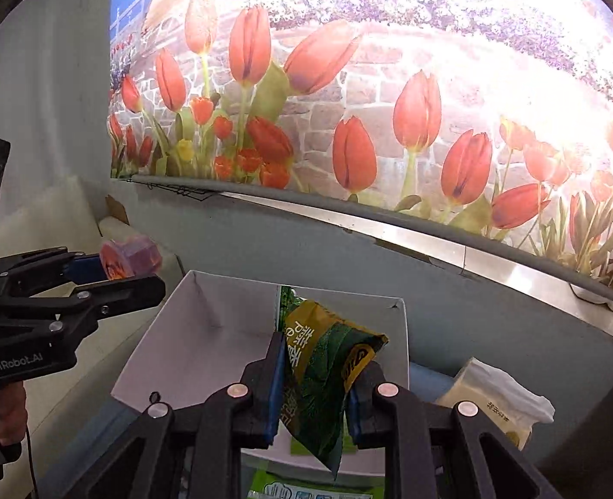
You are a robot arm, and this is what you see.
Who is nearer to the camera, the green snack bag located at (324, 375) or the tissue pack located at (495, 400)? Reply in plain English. Closer: the green snack bag
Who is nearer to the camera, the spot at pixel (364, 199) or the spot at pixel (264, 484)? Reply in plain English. Closer: the spot at pixel (264, 484)
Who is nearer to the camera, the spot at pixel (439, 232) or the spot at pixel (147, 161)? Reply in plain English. Closer: the spot at pixel (439, 232)
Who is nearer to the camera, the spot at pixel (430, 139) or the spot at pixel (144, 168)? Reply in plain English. Closer: the spot at pixel (430, 139)
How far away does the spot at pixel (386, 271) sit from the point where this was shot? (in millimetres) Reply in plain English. The depth is 407 mm.
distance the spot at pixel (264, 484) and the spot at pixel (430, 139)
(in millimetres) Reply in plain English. Close to 439 mm.
